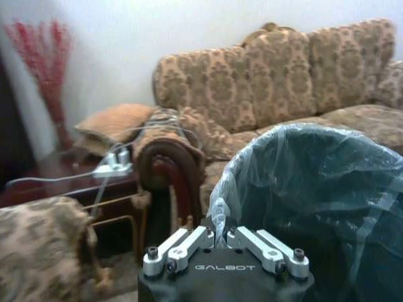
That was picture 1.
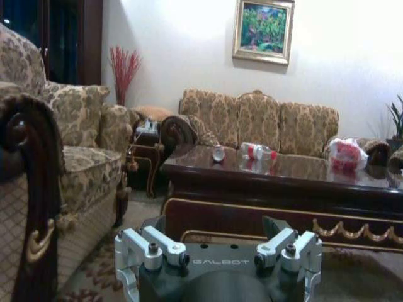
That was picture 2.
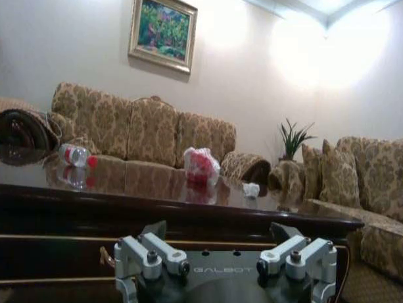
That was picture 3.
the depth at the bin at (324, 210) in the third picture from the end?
The depth of the bin at (324, 210) in the third picture from the end is 0.24 meters.
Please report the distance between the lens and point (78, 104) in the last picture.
The estimated depth of point (78, 104) in the last picture from the camera is 2.22 meters.
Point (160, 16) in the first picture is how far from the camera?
From the lens, point (160, 16) in the first picture is about 1.84 meters away.
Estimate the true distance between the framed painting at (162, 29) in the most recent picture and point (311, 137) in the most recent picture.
The distance separating the framed painting at (162, 29) in the most recent picture and point (311, 137) in the most recent picture is roughly 2.56 meters.
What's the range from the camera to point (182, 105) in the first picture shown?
Point (182, 105) in the first picture shown has a depth from the camera of 1.69 meters.
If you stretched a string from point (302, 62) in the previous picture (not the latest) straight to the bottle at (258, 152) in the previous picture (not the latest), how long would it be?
Measured point to point, point (302, 62) in the previous picture (not the latest) and the bottle at (258, 152) in the previous picture (not the latest) are 2.29 meters apart.
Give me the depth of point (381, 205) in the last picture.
The estimated depth of point (381, 205) in the last picture from the camera is 1.72 meters.
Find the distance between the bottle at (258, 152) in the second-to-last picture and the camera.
The z-distance from the camera to the bottle at (258, 152) in the second-to-last picture is 1.13 meters.
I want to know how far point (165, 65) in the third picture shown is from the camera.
Point (165, 65) in the third picture shown has a depth from the camera of 2.77 meters.
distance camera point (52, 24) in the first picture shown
Looking through the camera, point (52, 24) in the first picture shown is about 1.71 meters away.
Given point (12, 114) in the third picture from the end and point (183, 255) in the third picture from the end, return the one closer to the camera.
Between point (12, 114) in the third picture from the end and point (183, 255) in the third picture from the end, the lens is nearest to point (183, 255) in the third picture from the end.
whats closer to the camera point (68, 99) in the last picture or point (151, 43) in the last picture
Between point (68, 99) in the last picture and point (151, 43) in the last picture, the one more in the foreground is point (68, 99) in the last picture.
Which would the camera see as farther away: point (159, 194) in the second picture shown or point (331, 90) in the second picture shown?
Checking point (159, 194) in the second picture shown against point (331, 90) in the second picture shown, the farther from the camera turns out to be point (331, 90) in the second picture shown.
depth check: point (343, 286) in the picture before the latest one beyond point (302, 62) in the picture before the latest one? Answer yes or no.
no
